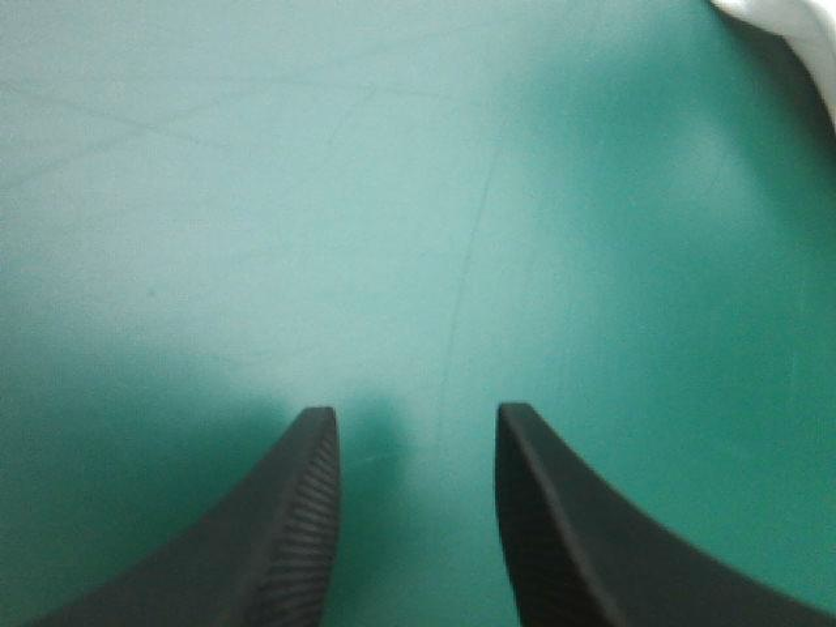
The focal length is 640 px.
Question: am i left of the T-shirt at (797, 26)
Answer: Yes

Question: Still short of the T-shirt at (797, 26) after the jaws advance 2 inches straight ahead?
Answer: Yes

